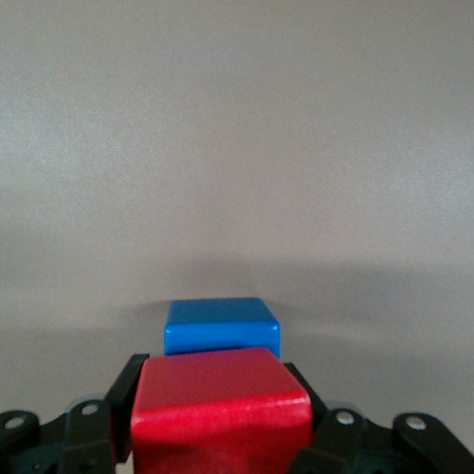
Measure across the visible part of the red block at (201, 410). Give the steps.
Actual size: about 5.3 cm
Edges: (131, 410), (311, 410)
Size in the image = 311 - 131 = 180 px
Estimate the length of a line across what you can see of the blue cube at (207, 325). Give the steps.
Actual size: about 4.9 cm
Edges: (165, 325), (279, 327)
Size in the image = sqrt((279 - 165)^2 + (327 - 325)^2) = 114 px
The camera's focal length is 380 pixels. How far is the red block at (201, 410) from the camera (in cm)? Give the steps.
Depth = focal length * actual size / size in the image = 380 * 5.3 / 180 = 11.2 cm
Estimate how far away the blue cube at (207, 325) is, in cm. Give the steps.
Depth = focal length * actual size / size in the image = 380 * 4.9 / 114 = 16.3 cm
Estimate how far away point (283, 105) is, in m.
0.206
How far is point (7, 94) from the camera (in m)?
0.190
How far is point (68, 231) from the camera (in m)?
0.198
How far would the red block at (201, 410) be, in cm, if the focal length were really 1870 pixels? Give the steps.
Depth = focal length * actual size / size in the image = 1870 * 5.3 / 180 = 55.1 cm
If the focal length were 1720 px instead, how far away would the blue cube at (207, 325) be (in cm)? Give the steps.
Depth = focal length * actual size / size in the image = 1720 * 4.9 / 114 = 73.9 cm
